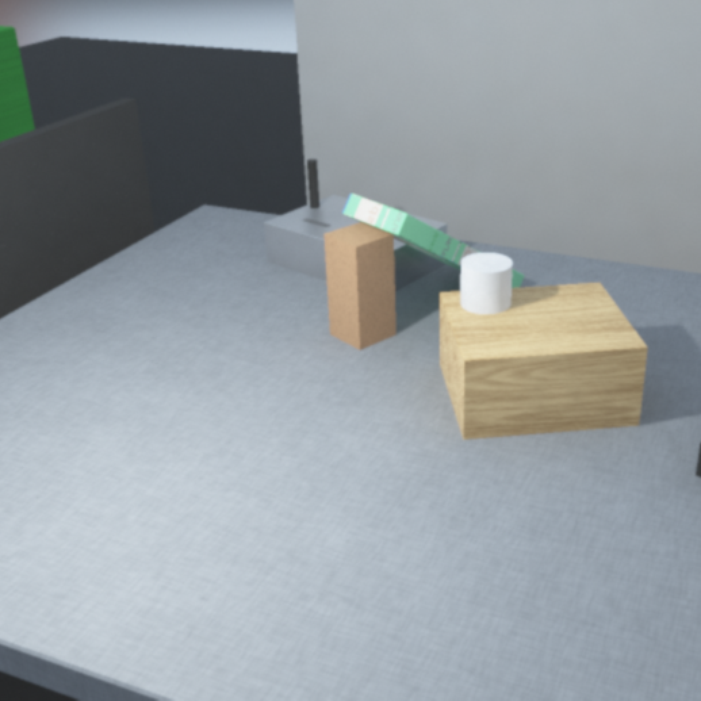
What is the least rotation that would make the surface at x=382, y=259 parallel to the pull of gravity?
0°.
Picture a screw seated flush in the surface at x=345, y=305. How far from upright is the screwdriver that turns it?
90°.
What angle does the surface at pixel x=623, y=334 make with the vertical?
90°.
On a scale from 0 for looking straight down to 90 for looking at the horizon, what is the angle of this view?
62°.
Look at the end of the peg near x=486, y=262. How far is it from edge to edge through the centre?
4 cm.
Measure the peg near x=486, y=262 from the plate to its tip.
4 cm.
